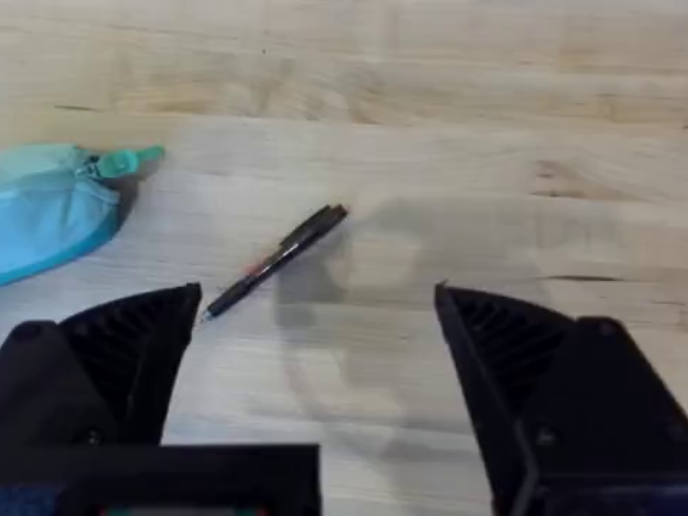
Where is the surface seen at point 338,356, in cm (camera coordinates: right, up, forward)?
(-0.4, -7.4, 39.6)

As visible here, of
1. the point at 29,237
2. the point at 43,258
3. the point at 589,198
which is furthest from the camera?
the point at 589,198

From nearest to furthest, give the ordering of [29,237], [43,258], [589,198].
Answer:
[29,237], [43,258], [589,198]

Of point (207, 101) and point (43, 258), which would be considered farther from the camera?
point (207, 101)

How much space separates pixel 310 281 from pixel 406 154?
0.391ft

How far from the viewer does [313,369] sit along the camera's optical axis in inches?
15.62

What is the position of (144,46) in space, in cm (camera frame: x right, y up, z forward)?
(-15.5, 16.5, 39.7)

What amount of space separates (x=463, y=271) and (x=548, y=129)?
12.0 centimetres

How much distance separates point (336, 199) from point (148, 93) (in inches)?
6.61

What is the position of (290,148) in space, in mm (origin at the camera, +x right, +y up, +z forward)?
(-41, 83, 395)

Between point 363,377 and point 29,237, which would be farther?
point 363,377

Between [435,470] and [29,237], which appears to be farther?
[435,470]

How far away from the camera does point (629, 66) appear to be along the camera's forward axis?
389mm

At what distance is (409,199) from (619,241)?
153mm

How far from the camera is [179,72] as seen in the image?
39.6cm

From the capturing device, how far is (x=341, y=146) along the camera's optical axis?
0.39m

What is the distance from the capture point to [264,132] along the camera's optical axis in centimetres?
39.5

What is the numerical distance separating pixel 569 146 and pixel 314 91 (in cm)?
19.1

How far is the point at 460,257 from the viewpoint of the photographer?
15.48 inches

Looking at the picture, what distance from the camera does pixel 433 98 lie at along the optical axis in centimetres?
39.2

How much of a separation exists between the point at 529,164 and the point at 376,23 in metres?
0.15

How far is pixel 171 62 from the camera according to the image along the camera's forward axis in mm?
396

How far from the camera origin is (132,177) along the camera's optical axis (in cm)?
39.8
